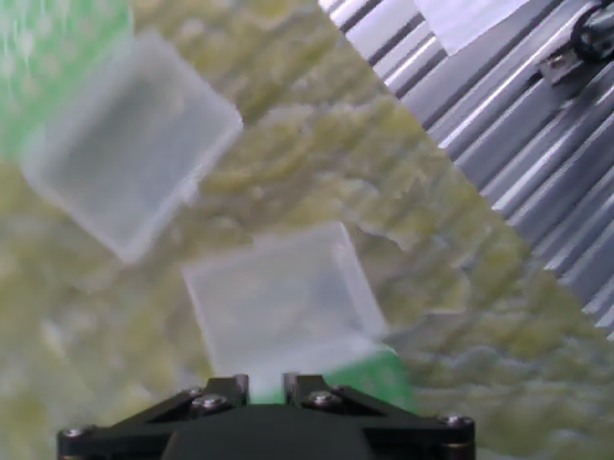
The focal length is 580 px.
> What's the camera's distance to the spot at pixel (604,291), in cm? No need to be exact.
60 cm.
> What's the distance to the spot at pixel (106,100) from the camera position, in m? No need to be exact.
0.49 m.
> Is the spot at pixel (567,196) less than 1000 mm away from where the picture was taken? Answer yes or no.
Yes.
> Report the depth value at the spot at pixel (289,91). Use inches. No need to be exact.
21 in.
